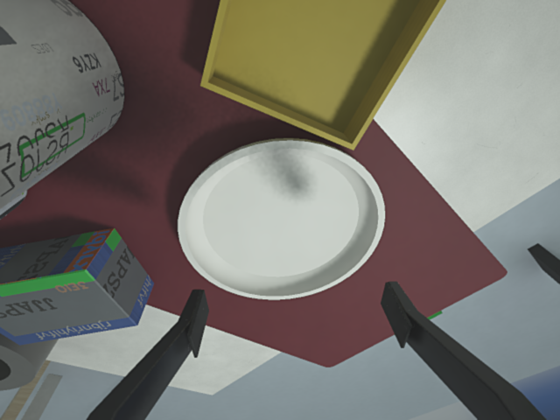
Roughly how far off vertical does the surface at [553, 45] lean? Around 90°.
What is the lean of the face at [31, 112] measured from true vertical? Around 0°.
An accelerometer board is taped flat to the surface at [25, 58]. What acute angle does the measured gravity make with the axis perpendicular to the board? Around 90°.
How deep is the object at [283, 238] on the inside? Around 1.5 centimetres.
